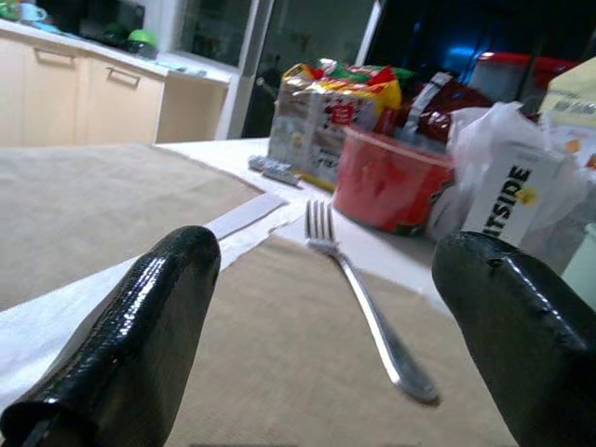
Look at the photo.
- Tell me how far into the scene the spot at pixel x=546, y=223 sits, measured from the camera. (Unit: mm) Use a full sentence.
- Seen from the camera, the spot at pixel x=546, y=223 lies at a depth of 319 millimeters.
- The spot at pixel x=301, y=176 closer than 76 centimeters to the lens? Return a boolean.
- true
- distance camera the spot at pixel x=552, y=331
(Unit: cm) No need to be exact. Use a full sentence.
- Measured from the camera, the spot at pixel x=552, y=331 is 6 centimeters away.
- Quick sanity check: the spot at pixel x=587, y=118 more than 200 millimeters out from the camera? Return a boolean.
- true
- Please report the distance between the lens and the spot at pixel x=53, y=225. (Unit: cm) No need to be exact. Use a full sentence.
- From where the picture was taken, the spot at pixel x=53, y=225 is about 21 centimeters away.
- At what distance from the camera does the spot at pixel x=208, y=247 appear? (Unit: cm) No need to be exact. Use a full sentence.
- In camera coordinates, the spot at pixel x=208, y=247 has a depth of 9 centimeters.
